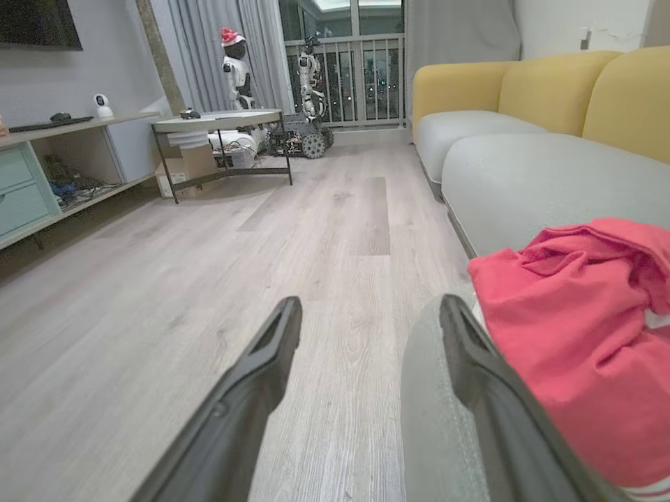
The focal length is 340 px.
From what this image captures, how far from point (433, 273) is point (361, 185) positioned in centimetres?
120.7

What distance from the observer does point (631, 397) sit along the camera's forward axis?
0.188 meters

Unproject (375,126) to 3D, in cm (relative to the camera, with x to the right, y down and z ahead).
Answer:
(46.0, -140.5, 392.3)

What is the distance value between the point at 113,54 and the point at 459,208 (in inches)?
103.21

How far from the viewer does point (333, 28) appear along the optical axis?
361.7 centimetres

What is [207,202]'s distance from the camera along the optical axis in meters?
2.240

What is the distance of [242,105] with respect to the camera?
3.307 m

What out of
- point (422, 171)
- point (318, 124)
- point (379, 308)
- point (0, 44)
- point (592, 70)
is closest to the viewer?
point (379, 308)

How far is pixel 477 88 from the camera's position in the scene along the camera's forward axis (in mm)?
2567

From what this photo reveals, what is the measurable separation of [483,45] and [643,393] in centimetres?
365.3

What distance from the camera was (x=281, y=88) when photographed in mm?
3554

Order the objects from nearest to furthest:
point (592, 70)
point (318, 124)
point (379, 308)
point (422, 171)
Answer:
1. point (379, 308)
2. point (592, 70)
3. point (422, 171)
4. point (318, 124)

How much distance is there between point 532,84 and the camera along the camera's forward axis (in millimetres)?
1950

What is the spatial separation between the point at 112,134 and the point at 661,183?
2385mm

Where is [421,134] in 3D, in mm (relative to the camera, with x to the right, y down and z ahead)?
(609, -815, 2393)

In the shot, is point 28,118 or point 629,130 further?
point 28,118

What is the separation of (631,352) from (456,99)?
2.838 metres

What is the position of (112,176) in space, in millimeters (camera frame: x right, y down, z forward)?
(-1254, -424, 2083)

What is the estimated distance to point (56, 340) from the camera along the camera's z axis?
1.100 m

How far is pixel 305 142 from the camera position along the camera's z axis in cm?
323.7

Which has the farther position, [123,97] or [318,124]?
[318,124]

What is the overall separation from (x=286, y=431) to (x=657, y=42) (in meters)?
2.051

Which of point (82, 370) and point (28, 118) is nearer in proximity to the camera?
point (82, 370)
